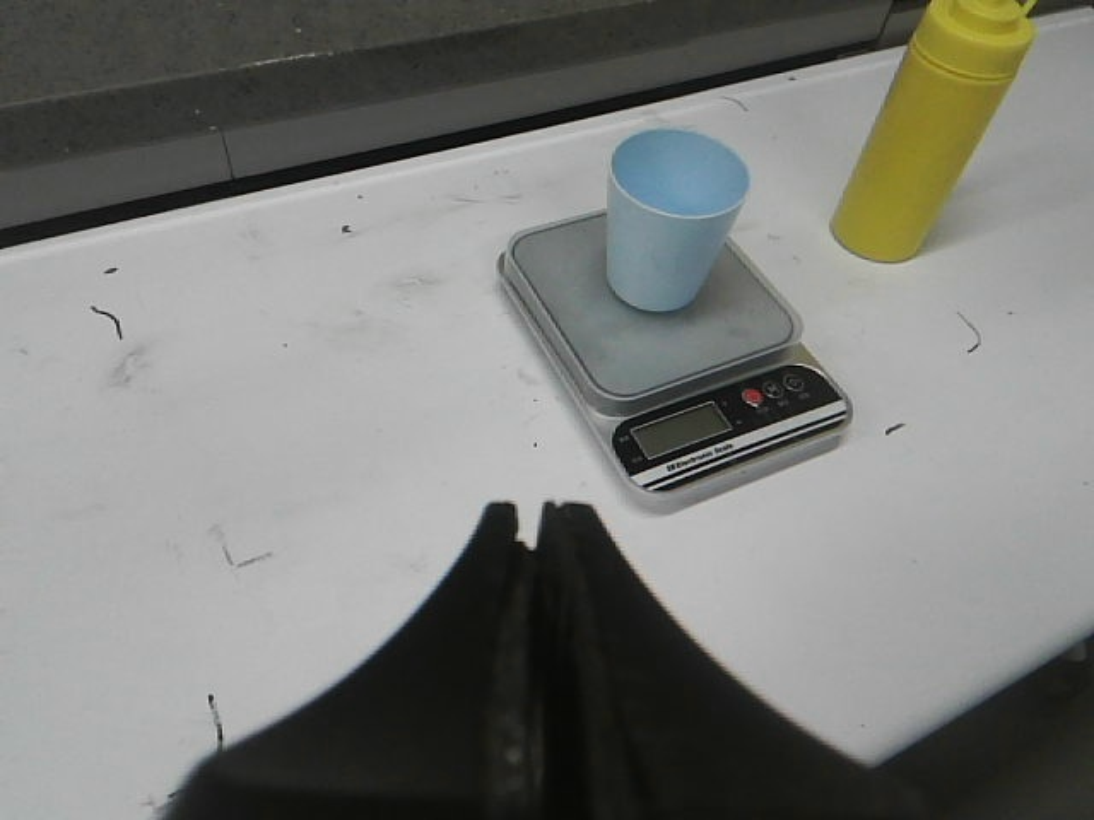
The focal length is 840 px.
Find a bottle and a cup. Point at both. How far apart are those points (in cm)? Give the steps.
Bottle: pixel (970, 43), depth ≈ 46.6 cm
Cup: pixel (677, 187), depth ≈ 47.7 cm
Difference in the image plane ≈ 17.6 cm
Depth difference = 47.7 - 46.6 = 1.1 cm
Distance = sqrt(difference in the image plane^2 + depth difference^2) = sqrt(17.6^2 + 1.1^2) = 17.6 cm
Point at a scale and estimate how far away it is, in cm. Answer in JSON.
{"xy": [705, 397], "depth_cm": 47.1}
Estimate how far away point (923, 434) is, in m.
0.495
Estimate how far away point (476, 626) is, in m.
0.084
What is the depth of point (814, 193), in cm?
63.8
